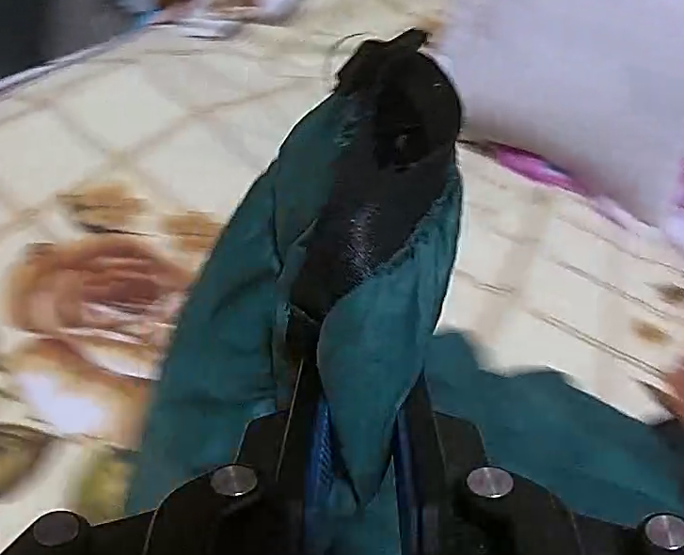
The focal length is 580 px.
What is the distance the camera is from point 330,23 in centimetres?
76.3

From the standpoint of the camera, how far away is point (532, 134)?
677 mm

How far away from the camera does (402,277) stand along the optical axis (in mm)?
101

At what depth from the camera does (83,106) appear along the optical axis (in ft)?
1.488

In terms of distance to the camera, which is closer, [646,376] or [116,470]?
[116,470]

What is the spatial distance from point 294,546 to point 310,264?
5.0 centimetres

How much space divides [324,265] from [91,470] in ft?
0.728

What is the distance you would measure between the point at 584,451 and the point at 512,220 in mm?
289

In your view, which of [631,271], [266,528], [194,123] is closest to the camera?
[266,528]

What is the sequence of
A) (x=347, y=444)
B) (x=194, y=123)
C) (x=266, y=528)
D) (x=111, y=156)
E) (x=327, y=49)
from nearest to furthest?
(x=266, y=528) → (x=347, y=444) → (x=111, y=156) → (x=194, y=123) → (x=327, y=49)

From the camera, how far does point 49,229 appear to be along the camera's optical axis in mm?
366

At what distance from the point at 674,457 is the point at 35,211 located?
1.571 ft

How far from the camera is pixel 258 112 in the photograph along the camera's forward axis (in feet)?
1.803

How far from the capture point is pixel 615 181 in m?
0.696

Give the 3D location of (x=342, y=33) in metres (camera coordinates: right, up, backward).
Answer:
(-0.002, 0.341, -0.761)

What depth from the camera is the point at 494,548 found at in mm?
70

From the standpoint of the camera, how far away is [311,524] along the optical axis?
74 millimetres

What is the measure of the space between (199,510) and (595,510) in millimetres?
290

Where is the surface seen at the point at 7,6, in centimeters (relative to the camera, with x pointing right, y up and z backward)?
(-76.8, 59.0, -104.4)

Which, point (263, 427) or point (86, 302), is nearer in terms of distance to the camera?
point (263, 427)

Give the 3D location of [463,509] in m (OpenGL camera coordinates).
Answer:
(0.016, -0.033, -0.075)

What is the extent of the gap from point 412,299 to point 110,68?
494mm

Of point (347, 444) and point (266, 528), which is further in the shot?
point (347, 444)
